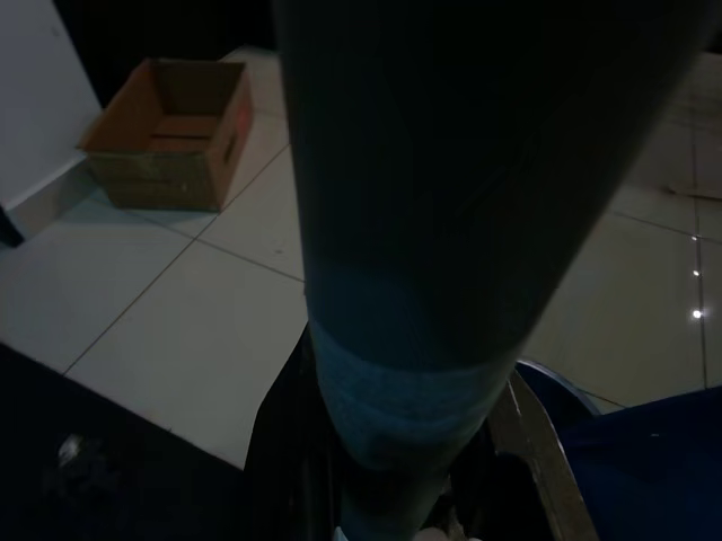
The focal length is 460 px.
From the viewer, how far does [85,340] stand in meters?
0.880

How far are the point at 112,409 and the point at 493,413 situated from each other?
88.7cm

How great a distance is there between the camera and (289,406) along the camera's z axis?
69 mm

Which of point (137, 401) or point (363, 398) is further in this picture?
point (137, 401)

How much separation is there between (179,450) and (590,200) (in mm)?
838

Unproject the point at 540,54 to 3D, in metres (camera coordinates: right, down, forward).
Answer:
(0.016, -0.019, 0.039)

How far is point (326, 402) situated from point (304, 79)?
44mm

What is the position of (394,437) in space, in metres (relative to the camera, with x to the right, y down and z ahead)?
(0.004, 0.022, 0.061)

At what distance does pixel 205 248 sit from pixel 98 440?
441mm

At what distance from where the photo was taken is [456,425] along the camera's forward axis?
0.197 ft

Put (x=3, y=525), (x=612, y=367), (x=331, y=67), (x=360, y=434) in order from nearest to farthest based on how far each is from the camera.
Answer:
(x=331, y=67), (x=360, y=434), (x=3, y=525), (x=612, y=367)

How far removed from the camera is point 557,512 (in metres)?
0.060

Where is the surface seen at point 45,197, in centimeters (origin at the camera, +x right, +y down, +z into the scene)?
(-73.6, -17.6, 104.1)

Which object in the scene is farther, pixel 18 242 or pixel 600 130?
pixel 18 242

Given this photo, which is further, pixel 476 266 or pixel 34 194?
pixel 34 194

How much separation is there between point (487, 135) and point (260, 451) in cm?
5.1

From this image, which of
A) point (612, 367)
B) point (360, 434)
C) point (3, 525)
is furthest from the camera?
point (612, 367)

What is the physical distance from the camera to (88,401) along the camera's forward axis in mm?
802

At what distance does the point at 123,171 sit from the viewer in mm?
1015

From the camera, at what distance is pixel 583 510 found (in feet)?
0.203

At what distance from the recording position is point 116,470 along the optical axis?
72.5 centimetres

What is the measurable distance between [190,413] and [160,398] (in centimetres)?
6.4

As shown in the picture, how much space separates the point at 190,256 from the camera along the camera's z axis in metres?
1.009
